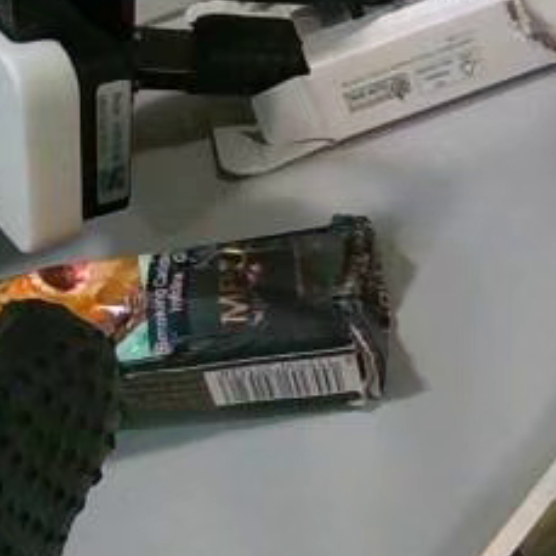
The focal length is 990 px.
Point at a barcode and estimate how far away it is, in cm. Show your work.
Pixel: (331, 372)
Opposite edges: (208, 387), (358, 374)
Size in the image = √((358 - 208)² + (387 - 374)²) = 151 px
Physical size ≈ 3.0 cm
Distance from the camera = focal length × physical size / size in the image = 990 × 3.0 / 151 = 19.7 cm
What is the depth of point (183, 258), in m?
0.208
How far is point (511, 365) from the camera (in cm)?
19.7
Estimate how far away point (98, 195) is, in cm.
21.4
